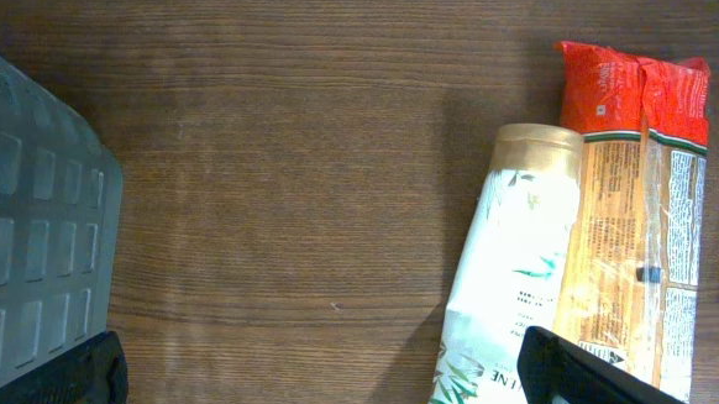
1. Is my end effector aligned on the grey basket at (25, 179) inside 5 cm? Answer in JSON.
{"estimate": false}
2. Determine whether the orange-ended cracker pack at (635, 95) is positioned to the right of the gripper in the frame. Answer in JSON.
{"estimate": true}
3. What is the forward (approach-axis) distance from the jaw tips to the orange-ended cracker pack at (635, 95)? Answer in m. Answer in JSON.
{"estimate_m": 0.164}
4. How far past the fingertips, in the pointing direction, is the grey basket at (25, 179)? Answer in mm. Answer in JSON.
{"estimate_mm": 86}
